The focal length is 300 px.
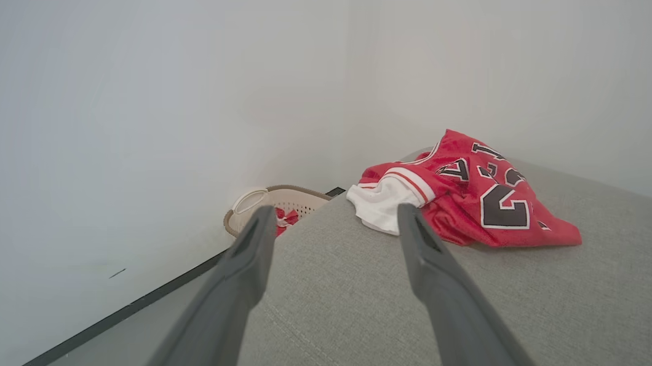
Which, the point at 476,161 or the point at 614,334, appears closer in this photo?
the point at 614,334

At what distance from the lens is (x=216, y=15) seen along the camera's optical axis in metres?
0.583

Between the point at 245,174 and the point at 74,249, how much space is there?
36.7 cm

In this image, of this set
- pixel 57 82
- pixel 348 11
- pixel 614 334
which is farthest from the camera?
pixel 348 11

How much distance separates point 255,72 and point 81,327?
0.658 metres

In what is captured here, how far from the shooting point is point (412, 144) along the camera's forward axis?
0.818 m

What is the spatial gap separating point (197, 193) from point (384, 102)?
0.530 m

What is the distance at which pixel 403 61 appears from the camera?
0.736 meters

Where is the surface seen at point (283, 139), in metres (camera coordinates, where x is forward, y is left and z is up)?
(0.835, 0.116, 0.120)

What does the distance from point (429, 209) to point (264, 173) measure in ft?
1.906

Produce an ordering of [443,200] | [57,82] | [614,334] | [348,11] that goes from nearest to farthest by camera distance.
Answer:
1. [614,334]
2. [443,200]
3. [57,82]
4. [348,11]

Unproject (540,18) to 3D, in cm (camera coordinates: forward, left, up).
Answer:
(52.0, -39.8, 30.5)

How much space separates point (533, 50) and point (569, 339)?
0.546 meters

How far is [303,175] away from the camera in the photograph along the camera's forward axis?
0.952 m

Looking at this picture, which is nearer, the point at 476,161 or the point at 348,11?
the point at 476,161

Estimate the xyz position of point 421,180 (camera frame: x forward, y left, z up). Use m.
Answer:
(0.330, -0.104, 0.002)

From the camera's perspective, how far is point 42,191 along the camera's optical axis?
513 mm

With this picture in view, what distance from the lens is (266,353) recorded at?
0.829ft

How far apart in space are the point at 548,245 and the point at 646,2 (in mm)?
471

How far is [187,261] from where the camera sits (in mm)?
782

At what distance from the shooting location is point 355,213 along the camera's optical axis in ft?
1.244

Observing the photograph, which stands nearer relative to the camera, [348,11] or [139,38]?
[139,38]

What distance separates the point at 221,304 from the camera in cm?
6.9
